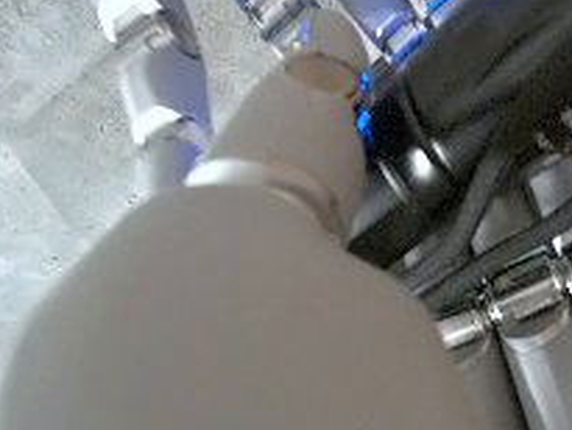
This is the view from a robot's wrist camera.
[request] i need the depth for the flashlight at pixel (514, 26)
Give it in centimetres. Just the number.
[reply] 10.2
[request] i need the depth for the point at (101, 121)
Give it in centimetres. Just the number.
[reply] 102.8
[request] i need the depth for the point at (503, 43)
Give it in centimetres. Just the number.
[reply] 10.3
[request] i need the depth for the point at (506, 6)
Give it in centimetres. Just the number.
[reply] 10.3
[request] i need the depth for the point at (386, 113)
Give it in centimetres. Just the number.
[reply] 11.5
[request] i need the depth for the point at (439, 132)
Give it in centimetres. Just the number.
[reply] 10.9
